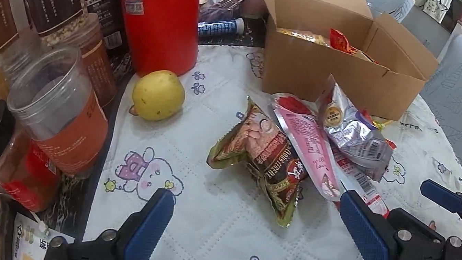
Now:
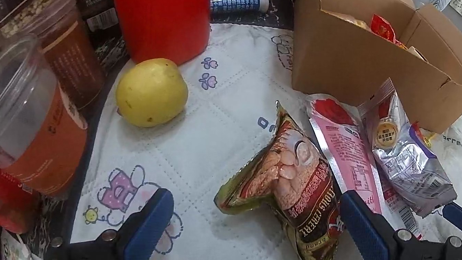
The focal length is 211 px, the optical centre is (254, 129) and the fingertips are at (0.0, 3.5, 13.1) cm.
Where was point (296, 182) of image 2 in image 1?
[261, 141]
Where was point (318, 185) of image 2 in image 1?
[277, 145]
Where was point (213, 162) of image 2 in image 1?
[205, 141]
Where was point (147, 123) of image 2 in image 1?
[156, 117]
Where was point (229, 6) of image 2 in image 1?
[212, 30]
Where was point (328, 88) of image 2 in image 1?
[290, 89]
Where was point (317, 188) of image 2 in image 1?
[277, 147]
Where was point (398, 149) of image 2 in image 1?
[345, 126]
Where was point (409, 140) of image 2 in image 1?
[354, 119]
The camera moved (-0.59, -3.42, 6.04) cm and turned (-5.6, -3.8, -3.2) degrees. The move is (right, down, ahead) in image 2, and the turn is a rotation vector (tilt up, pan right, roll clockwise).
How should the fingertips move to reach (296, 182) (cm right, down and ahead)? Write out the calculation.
In image 1: (261, 141)
Lens distortion: small
With the camera's turn undone = (261, 141) rotated by (5.6, 3.8, 3.2) degrees = (275, 121)
Disparity in y = 121 − 182 = -61 px
Pixels from centre = 121 − 129 = -8 px
Depth = (focal length × move down − pixels from centre × move ahead) ÷ disparity = (211 × (-3.42) − (-8) × 6.04) ÷ (-61) = (-721.62 − (-48.32)) ÷ (-61) = -673.3 ÷ (-61) = 11.0 cm
Right of the camera = (x − centre x) × depth ÷ focal length = (296 − 254) × 11.0 ÷ 211 = 2.2 cm
Down from the camera = (y − centre y) × depth ÷ focal length = (182 − 129) × 11.0 ÷ 211 = 2.8 cm
Offset = (right, down, depth) − fingertips = (2.2, 2.8, 11.0) − (0.0, 3.5, 13.1) = (2.2, -0.7, -2.1) cm
If I closed now, would that point be between the fingertips? maybe
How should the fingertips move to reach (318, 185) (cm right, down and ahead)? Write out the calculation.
In image 1: (277, 145)
Lens distortion: small
With the camera's turn undone = (277, 145) rotated by (5.6, 3.8, 3.2) degrees = (291, 126)
Disparity in y = 126 − 185 = -59 px
Pixels from centre = 126 − 129 = -3 px
Depth = (focal length × move down − pixels from centre × move ahead) ÷ disparity = (211 × (-3.42) − (-3) × 6.04) ÷ (-59) = (-721.62 − (-18.12)) ÷ (-59) = -703.5 ÷ (-59) = 11.9 cm
Right of the camera ≈ 3.8 cm
Down from the camera ≈ 3.3 cm
Offset = (right, down, depth) − fingertips = (3.8, 3.3, 11.9) − (0.0, 3.5, 13.1) = (3.8, -0.2, -1.2) cm
If I closed now, would that point be between the fingertips? maybe
